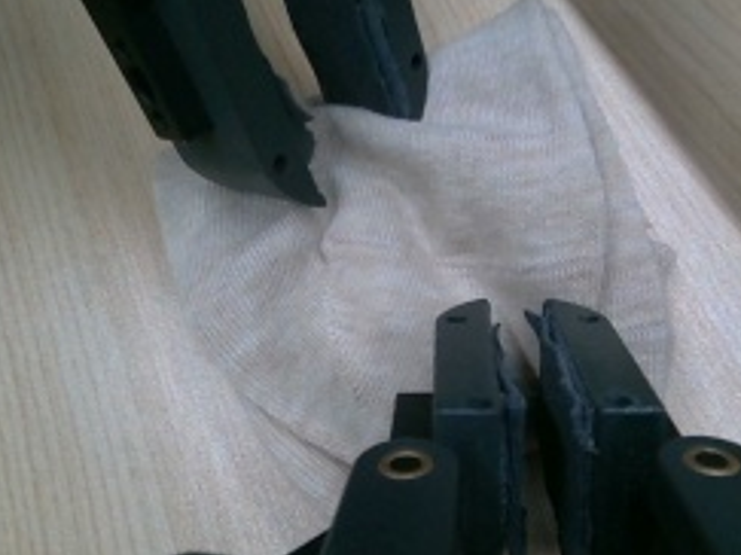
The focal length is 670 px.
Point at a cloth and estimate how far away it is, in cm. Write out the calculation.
Location: (480, 208)
Edges: (211, 357), (626, 179)
Size in pixels = sqrt((626 - 211)**2 + (357 - 179)**2) = 452 px
Actual size ~ 8.8 cm
Distance from the camera = focal length * actual size / size in pixels = 670 * 8.8 / 452 = 13.0 cm
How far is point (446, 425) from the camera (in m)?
0.066
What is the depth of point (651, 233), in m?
0.132
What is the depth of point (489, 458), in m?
0.066
